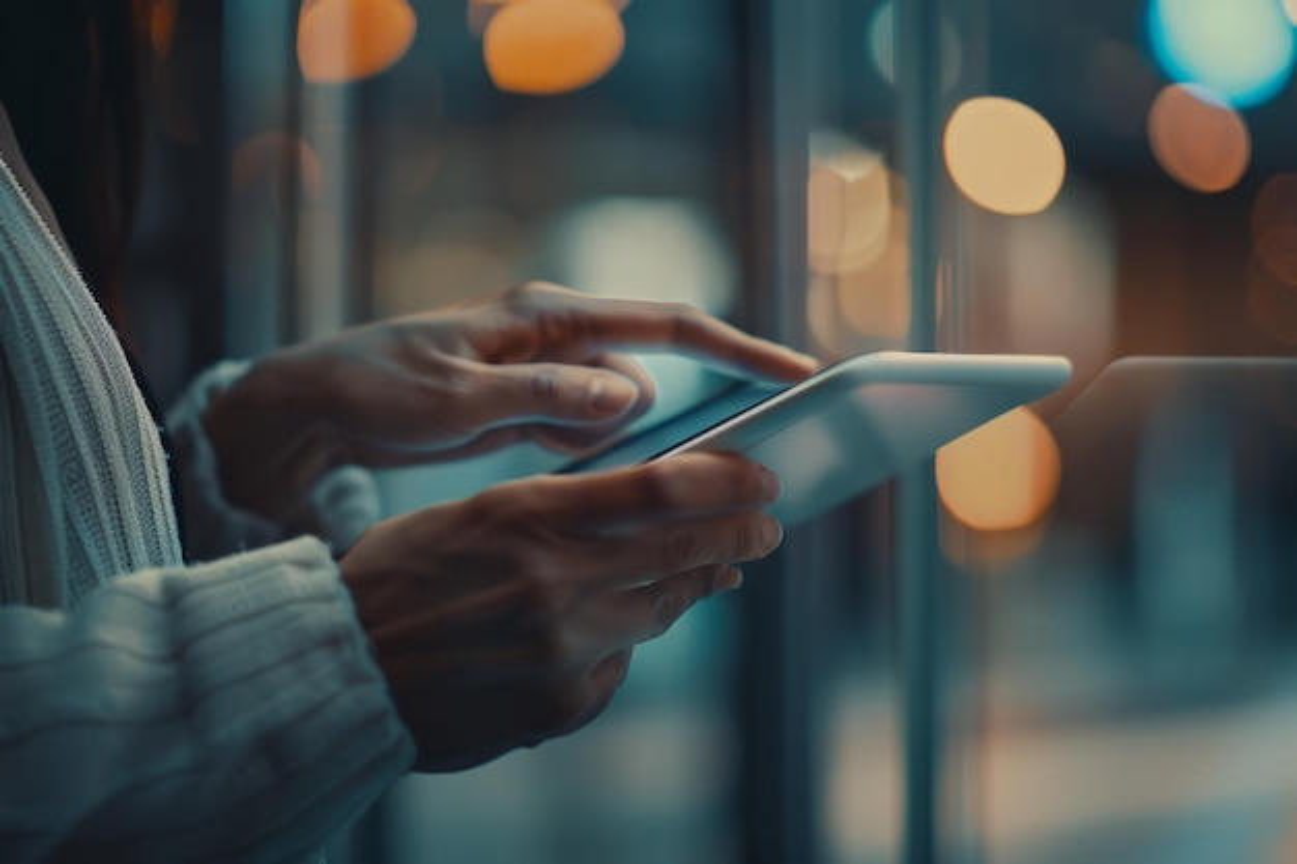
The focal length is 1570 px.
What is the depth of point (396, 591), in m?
0.449
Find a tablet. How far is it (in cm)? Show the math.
Pixel: (844, 421)
Edge pixels: (562, 471), (1068, 376)
Size in pixels = sqrt((1068 - 562)**2 + (471 - 376)**2) = 515 px
Actual size ~ 15.5 cm
Distance = focal length * actual size / size in pixels = 1570 * 15.5 / 515 = 47.3 cm
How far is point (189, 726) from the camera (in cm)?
42.1
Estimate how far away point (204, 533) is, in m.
0.663
